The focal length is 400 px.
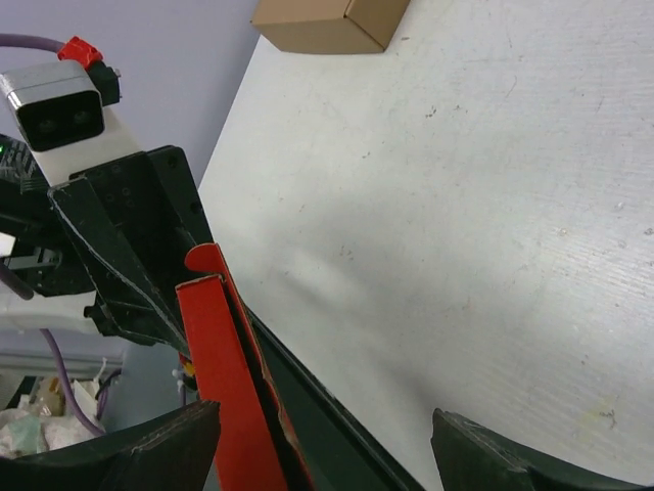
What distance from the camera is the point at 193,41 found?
2.121ft

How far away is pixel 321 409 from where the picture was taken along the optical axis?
0.337 metres

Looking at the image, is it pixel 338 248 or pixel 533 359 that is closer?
pixel 533 359

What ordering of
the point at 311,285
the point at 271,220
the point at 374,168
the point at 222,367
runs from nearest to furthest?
the point at 222,367 < the point at 374,168 < the point at 311,285 < the point at 271,220

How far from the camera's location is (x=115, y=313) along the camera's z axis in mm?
237

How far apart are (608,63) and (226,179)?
1.473 ft

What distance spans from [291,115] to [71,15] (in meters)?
0.395

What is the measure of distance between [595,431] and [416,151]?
21.5 centimetres

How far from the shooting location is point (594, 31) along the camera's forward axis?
23.8 centimetres

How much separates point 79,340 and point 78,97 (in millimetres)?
575

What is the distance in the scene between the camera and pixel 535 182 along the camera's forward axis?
0.245m

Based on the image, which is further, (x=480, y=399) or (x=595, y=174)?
(x=480, y=399)

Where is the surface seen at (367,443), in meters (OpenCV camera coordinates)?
(0.032, 0.149, 0.299)

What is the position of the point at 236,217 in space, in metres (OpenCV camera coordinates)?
(-0.113, -0.034, 0.515)

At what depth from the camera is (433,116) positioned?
314mm

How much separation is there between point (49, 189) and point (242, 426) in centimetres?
16.6

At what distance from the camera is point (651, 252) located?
0.196 meters

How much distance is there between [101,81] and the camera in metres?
0.235

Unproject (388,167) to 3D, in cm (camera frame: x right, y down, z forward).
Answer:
(5.4, -6.5, 33.8)

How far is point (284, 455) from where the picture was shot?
156 mm

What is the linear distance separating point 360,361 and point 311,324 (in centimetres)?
6.8

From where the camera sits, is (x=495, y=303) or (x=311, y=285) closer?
(x=495, y=303)

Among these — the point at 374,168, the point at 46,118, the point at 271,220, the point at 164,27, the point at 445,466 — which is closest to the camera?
the point at 445,466
